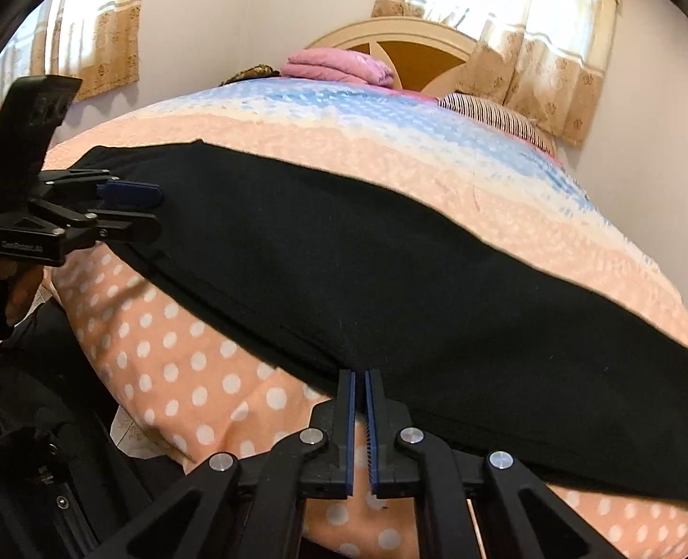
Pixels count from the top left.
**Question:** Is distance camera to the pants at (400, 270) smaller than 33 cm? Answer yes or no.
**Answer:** Yes.

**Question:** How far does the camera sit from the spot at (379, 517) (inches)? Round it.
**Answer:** 3 in.

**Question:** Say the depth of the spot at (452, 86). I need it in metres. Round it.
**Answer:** 1.42 m.

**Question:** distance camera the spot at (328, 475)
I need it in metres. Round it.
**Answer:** 0.06 m.

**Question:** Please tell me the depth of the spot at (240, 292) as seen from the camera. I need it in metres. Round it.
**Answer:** 0.14 m.

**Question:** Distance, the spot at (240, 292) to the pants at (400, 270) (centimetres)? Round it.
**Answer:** 8 cm.

